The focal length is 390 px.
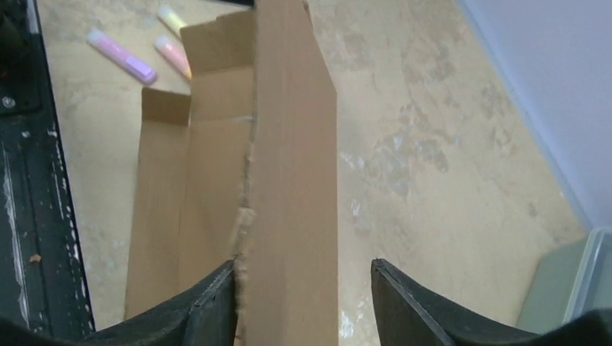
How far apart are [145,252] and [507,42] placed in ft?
2.27

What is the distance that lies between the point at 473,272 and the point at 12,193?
62.1cm

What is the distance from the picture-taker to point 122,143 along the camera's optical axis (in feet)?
1.75

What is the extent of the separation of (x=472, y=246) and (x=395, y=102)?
0.835 ft

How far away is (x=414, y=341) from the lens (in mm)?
88

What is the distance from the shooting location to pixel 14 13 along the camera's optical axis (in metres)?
0.55

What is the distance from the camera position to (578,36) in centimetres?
57.8

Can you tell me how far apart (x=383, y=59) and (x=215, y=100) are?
31.3cm

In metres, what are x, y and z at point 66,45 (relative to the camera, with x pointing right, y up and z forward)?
(-0.354, 0.188, 0.576)

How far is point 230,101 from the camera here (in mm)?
490

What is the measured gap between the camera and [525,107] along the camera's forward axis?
67.5 centimetres

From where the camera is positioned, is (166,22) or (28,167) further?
(166,22)

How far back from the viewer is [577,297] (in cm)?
43.0

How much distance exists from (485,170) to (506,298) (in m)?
0.20

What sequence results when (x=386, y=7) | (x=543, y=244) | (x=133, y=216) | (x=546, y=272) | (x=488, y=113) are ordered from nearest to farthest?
1. (x=133, y=216)
2. (x=546, y=272)
3. (x=543, y=244)
4. (x=488, y=113)
5. (x=386, y=7)

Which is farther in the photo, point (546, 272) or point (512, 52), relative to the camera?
point (512, 52)

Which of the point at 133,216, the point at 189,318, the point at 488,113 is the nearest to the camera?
the point at 189,318

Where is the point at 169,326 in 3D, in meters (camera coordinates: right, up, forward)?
(-0.027, -0.031, 0.076)

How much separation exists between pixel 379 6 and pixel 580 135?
0.40 metres

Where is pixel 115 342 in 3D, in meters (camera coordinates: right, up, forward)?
(-0.032, -0.028, 0.064)

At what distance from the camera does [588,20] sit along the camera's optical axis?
1.839ft

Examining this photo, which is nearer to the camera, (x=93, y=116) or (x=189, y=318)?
(x=189, y=318)

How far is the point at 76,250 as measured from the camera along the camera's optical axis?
472mm
